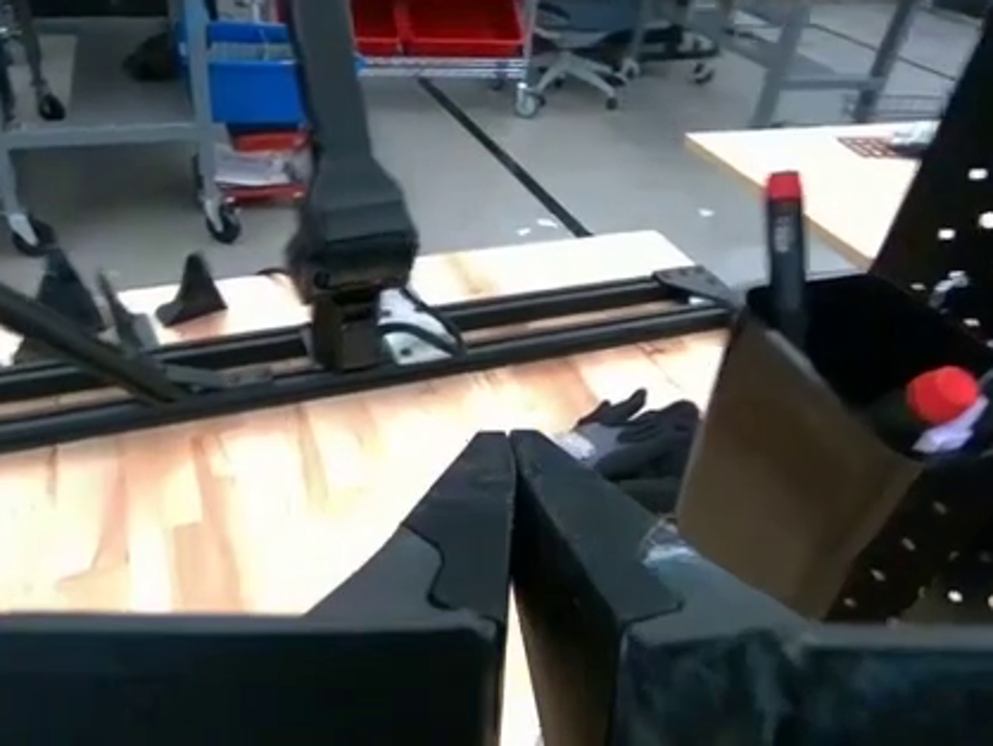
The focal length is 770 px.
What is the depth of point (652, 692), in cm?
5.5
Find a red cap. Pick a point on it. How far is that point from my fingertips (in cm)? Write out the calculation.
Where the fingertips would meet: pixel (507, 452), depth ≈ 10.9 cm
Red cap: pixel (944, 388), depth ≈ 22.1 cm
Forward = object depth - fingertip depth = 22.1 - 10.9 = 11.2 cm
Right of the fingertips ≈ 13.8 cm
Down from the fingertips ≈ 0.1 cm
Straight-line distance = √(forward² + right² + down²) = √(11.2² + 13.8² + 0.1²) = 17.8 cm
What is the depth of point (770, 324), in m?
0.28
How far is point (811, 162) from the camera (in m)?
1.42
